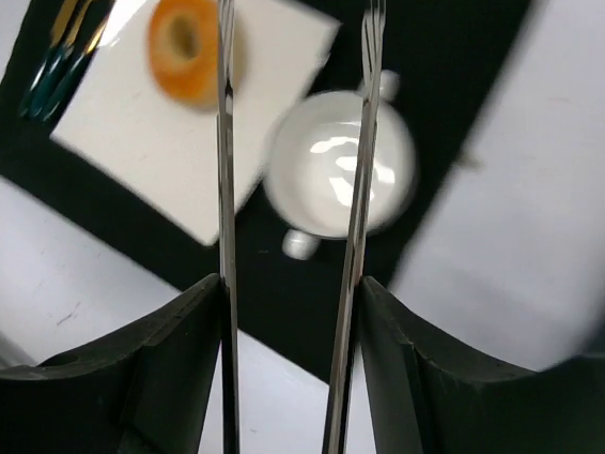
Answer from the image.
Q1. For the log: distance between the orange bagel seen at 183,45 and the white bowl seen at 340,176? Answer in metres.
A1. 0.167 m.

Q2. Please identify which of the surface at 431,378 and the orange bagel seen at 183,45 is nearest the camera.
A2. The surface at 431,378.

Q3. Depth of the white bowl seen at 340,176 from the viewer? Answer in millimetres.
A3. 338 mm.

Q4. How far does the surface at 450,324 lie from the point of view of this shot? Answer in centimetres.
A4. 32.9 cm.

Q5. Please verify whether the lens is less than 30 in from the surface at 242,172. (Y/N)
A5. Y.

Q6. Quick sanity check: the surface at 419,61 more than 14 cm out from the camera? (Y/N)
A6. Y.

